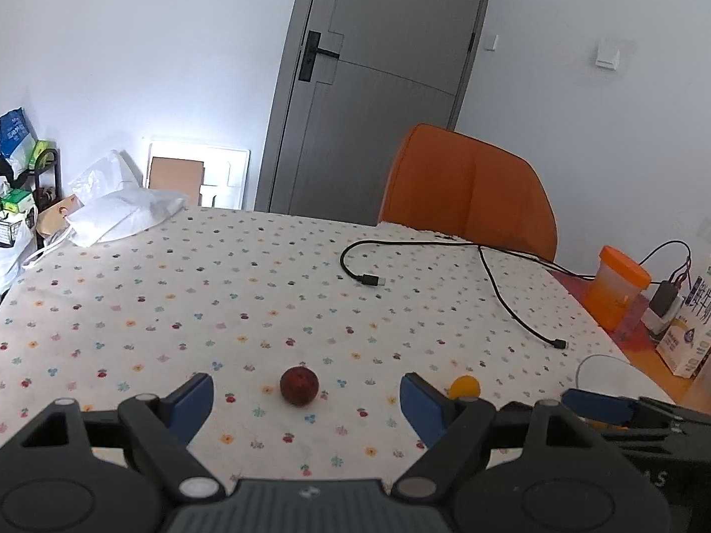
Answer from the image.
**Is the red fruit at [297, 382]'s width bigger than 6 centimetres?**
No.

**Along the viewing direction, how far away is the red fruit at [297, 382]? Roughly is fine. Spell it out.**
Twenty-three centimetres.

